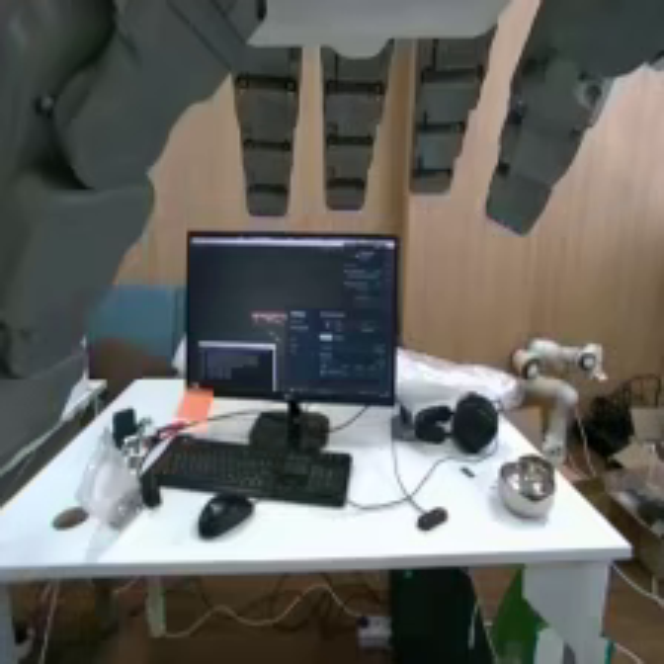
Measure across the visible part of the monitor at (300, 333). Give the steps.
Physical size ≈ 53.3 cm
Opposite edges: (188, 333), (395, 333)
Apparent size = 395 - 188 = 207 px
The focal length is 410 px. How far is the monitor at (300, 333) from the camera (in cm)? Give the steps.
Distance = focal length * physical size / apparent size = 410 * 53.3 / 207 = 105.6 cm
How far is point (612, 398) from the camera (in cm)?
282.3
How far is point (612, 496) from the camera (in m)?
1.907
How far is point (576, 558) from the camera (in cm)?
73.6
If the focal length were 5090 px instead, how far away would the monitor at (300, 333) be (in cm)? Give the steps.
Distance = focal length * physical size / apparent size = 5090 * 53.3 / 207 = 1310.6 cm
